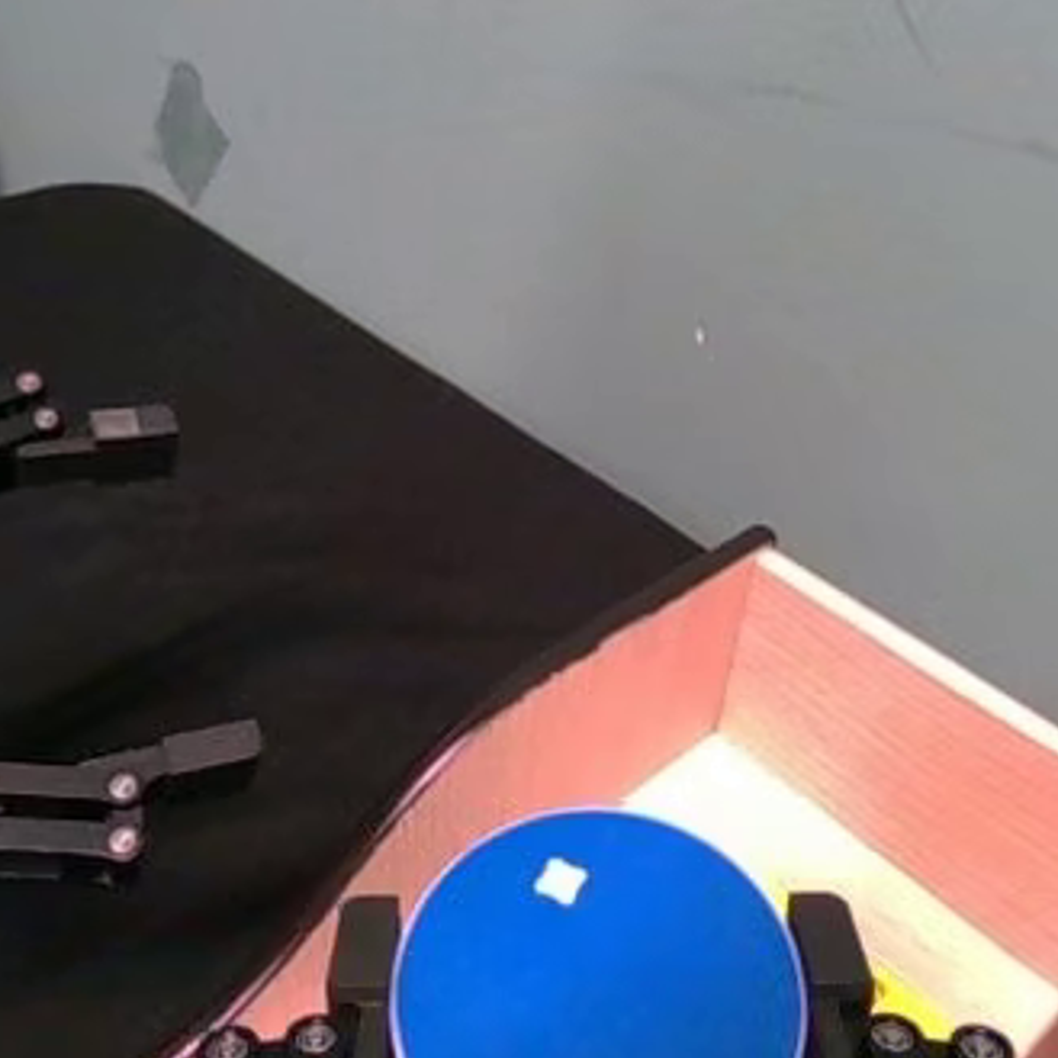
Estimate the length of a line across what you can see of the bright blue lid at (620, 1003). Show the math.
Real size ≈ 4.6 cm
Edge pixels: (393, 1003), (802, 1003)
Apparent size = 802 - 393 = 409 px
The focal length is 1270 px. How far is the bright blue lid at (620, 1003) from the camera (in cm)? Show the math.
Distance = focal length · real size / apparent size = 1270 · 4.6 / 409 = 14.3 cm
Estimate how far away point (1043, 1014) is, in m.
0.24
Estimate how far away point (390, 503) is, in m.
0.50
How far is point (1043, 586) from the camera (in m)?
0.40
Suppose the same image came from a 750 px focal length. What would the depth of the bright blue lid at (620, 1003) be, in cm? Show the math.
Distance = focal length · real size / apparent size = 750 · 4.6 / 409 = 8.4 cm
